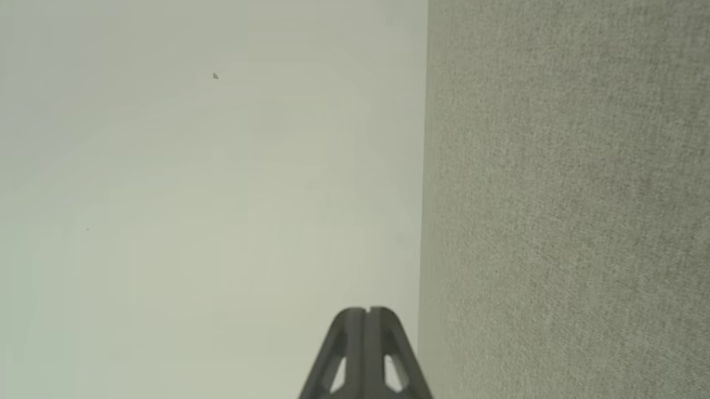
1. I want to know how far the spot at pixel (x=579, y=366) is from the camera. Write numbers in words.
One hundred ninety-four millimetres.
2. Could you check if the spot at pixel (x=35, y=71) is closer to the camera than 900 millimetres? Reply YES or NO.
YES.
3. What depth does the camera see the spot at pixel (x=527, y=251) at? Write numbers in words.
Two hundred forty-two millimetres.
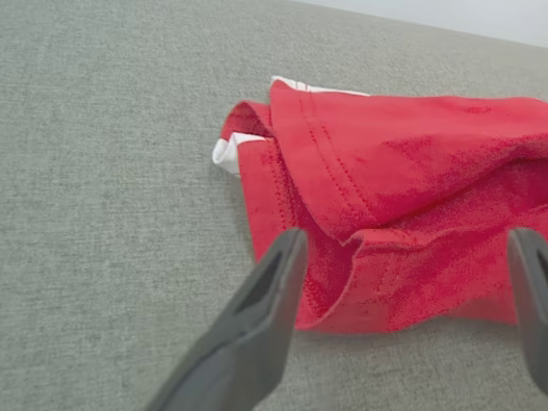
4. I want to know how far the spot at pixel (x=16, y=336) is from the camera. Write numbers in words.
One hundred sixty-six millimetres.
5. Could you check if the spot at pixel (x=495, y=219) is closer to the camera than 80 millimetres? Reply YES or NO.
NO.
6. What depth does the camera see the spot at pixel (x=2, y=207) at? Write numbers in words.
One hundred ninety-five millimetres.
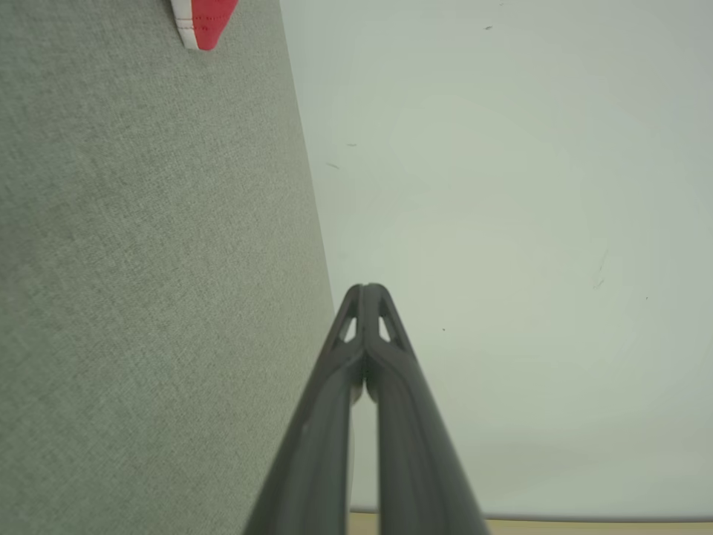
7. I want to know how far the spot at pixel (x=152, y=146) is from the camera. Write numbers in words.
One hundred seventy-eight millimetres.
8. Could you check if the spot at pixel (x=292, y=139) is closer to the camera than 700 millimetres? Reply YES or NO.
YES.
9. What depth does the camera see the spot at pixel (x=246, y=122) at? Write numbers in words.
Two hundred seventy-five millimetres.
